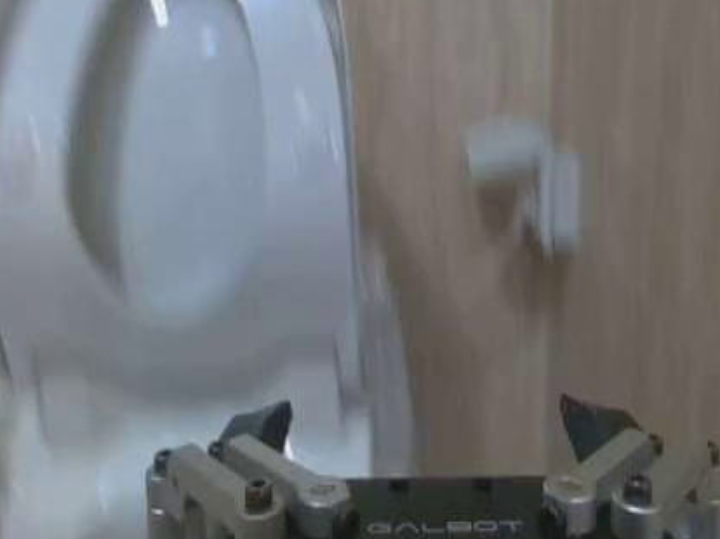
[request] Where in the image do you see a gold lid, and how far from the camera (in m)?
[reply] I can't tell, because I don't see any gold lid.
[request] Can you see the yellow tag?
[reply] No.
[request] Give me the depth of pixel (508, 315). Measure in m. Reply in plain English.
[reply] Pixel (508, 315) sits about 0.930 metres away.
[request] Estimate how far the lid near (167, 148) lies from pixel (491, 412) in the physical scene. Measure in m. Reply in plain English.
[reply] ~0.608 metres
